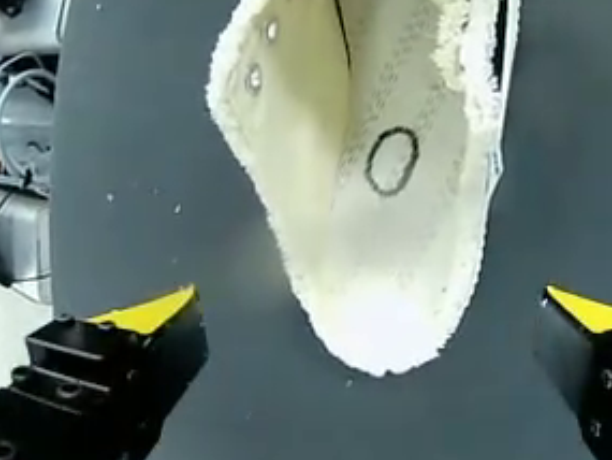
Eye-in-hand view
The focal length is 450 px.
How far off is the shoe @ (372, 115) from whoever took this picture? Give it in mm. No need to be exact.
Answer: approximately 203 mm
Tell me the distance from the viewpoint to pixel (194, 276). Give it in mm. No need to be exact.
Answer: approximately 256 mm
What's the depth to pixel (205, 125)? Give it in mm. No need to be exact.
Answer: approximately 239 mm
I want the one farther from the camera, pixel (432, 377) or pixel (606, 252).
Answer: pixel (432, 377)
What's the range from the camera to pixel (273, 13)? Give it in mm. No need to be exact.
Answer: approximately 135 mm
